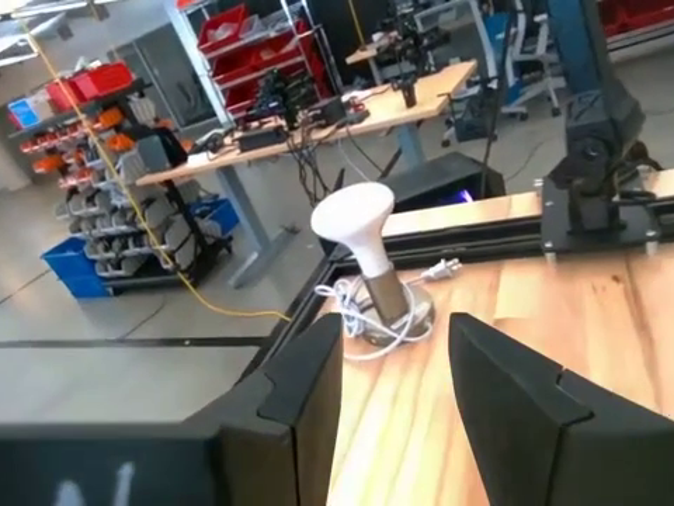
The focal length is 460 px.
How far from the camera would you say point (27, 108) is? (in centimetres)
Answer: 283.2 centimetres
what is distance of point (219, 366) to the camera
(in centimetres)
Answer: 221.1 centimetres
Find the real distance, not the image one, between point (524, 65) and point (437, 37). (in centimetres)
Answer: 159.6 centimetres
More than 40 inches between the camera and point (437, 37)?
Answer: yes
